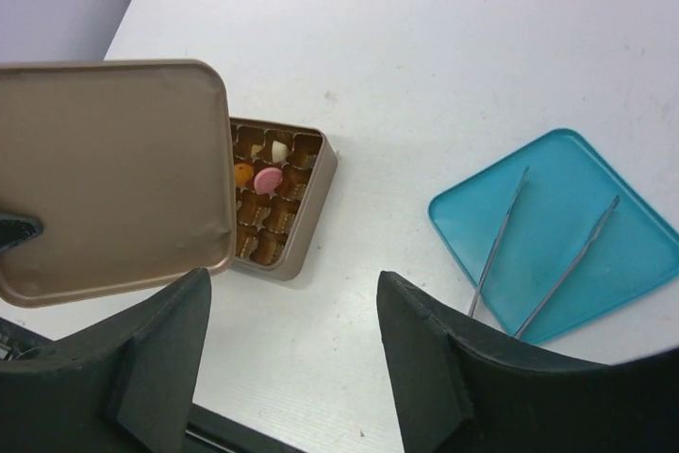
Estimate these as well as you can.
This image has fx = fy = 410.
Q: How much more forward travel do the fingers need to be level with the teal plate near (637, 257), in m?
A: 0.15m
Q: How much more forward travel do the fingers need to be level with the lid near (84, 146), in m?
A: 0.14m
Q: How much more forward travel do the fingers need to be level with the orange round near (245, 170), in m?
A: 0.32m
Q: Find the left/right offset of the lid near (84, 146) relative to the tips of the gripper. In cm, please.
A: left by 15cm
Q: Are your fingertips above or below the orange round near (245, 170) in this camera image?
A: below
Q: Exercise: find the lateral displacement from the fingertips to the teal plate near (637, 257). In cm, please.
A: right by 33cm
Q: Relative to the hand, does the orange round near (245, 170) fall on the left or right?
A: left
